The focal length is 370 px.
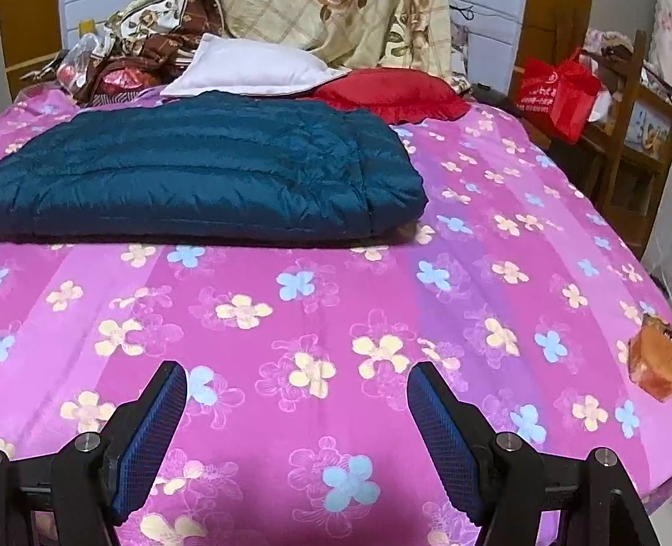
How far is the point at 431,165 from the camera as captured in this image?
57.9 cm

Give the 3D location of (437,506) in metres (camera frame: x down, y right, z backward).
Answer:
(0.152, 0.071, -0.199)

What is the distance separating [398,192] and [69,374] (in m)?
0.34

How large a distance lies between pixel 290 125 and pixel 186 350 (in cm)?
29.5

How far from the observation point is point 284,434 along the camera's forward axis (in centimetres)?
22.8

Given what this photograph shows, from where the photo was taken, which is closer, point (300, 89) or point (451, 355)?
point (451, 355)

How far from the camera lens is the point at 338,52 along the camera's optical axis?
102.4cm

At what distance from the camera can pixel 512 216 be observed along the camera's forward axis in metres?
0.49

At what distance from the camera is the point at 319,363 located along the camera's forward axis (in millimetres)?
274

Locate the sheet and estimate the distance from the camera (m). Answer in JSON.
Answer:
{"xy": [288, 315], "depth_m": 0.307}

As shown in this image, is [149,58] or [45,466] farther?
[149,58]

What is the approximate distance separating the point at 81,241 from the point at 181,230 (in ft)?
0.44

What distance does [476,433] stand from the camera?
78mm

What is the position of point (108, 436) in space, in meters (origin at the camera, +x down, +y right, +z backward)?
(0.039, -0.052, -0.067)

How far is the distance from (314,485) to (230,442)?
0.06 metres

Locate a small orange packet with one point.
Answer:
[656,356]

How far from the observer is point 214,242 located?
0.37 meters

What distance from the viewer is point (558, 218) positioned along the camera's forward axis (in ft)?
1.71

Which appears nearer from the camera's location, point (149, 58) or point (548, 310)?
point (548, 310)
